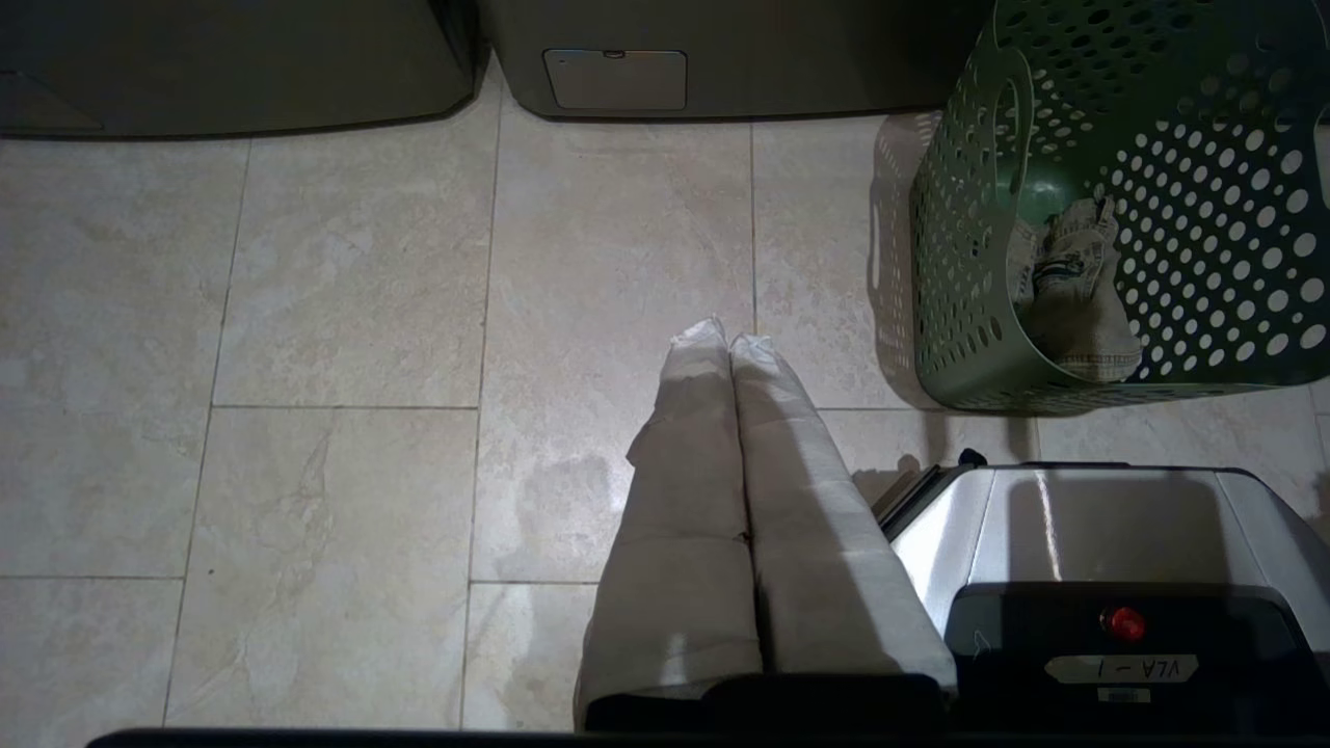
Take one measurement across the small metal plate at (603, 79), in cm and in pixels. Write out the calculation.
True size ≈ 16.7 cm
Edges: (549, 79), (685, 81)
Apparent size = √((685 − 549)² + (81 − 79)²) = 136 px
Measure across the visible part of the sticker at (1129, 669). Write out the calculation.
True size ≈ 12.0 cm
Edges: (1044, 669), (1195, 669)
Apparent size = 1195 − 1044 = 151 px
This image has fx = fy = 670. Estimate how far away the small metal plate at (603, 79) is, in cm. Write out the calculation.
Distance from the camera = focal length × true size / apparent size = 670 × 16.7 / 136 = 82.3 cm
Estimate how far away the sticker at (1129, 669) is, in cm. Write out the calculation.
Distance from the camera = focal length × true size / apparent size = 670 × 12.0 / 151 = 53.2 cm
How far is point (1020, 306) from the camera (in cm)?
79.7
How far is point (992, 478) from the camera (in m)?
0.57
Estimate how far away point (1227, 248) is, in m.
0.63
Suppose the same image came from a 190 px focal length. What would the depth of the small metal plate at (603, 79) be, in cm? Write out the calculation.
Distance from the camera = focal length × true size / apparent size = 190 × 16.7 / 136 = 23.3 cm
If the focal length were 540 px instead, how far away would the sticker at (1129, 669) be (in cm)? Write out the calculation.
Distance from the camera = focal length × true size / apparent size = 540 × 12.0 / 151 = 42.9 cm
